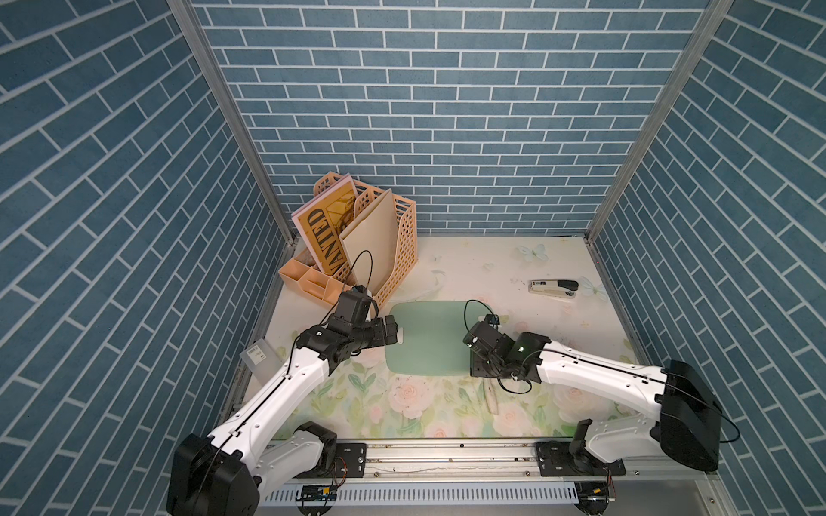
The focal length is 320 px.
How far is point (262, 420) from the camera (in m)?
0.44
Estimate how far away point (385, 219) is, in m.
0.96
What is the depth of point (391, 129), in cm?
94.3
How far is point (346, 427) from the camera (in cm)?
80.4
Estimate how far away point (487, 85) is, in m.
0.85
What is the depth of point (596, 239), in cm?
125.9
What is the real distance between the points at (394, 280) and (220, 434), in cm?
65.3
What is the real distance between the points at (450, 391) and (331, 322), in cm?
41.7
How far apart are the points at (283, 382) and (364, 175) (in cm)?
75.0
